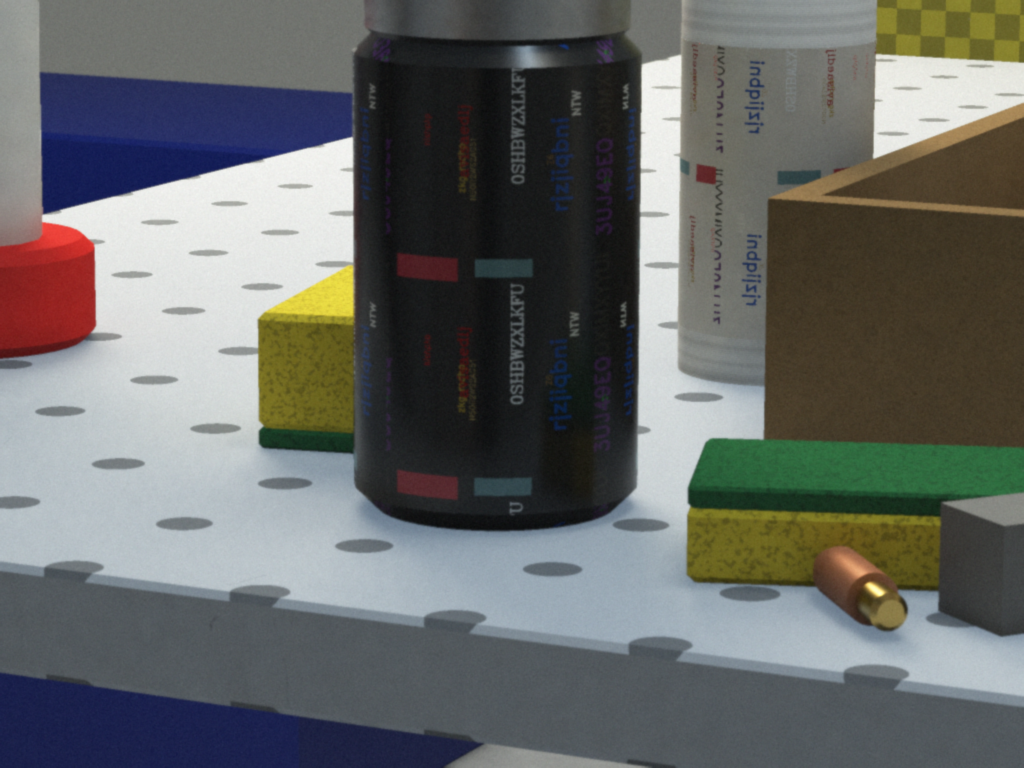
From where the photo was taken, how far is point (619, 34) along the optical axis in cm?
104.6

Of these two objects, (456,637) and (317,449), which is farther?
(317,449)

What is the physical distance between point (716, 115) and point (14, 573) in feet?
1.065

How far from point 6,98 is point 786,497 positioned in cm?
39.9

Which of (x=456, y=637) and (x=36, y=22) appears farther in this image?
(x=36, y=22)

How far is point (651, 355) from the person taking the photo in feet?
4.256

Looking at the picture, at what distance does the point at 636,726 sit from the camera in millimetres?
941

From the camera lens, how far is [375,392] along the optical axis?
1.056 m

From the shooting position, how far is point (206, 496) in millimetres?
1092

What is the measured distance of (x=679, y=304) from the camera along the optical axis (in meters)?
1.268

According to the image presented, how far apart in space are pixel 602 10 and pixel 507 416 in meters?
0.110

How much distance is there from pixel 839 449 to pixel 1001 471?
0.155ft

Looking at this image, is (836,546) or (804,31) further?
(804,31)

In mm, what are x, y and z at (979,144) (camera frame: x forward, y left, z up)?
(1278, -153, 78)

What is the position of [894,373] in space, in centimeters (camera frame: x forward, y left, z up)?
(113.2, -11.1, 0.3)

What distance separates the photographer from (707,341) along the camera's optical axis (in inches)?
49.36

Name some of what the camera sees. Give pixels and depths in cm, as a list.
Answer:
- plug (859, 588): 95.4 cm

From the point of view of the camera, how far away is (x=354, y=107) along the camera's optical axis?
1.055 m
